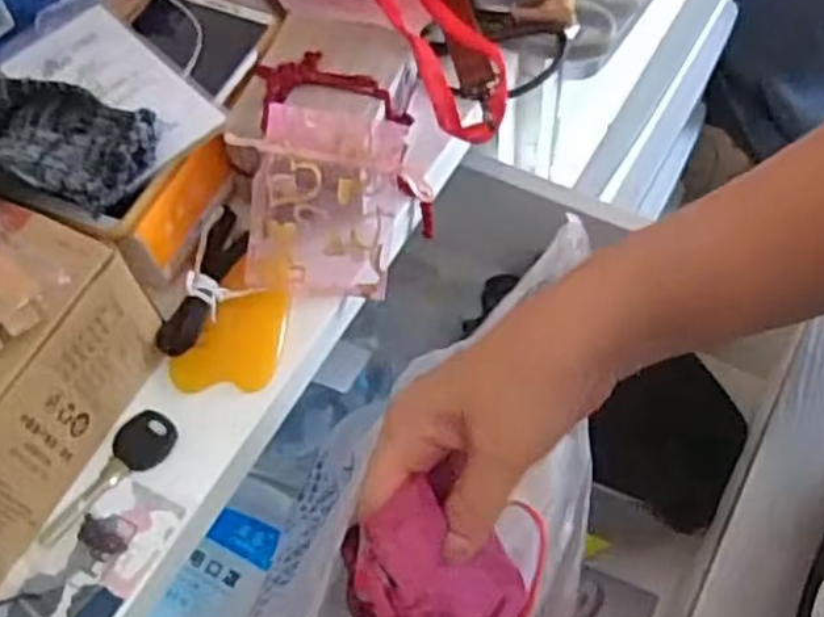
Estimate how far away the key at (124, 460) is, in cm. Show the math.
Edges: (37, 540), (178, 434)
Physical span ≈ 8.1 cm
Span in the image = √((178 - 37)² + (540 - 434)²) = 176 px
Focal length ≈ 870 px
Depth = focal length · physical span / span in the image = 870 · 8.1 / 176 = 40.0 cm
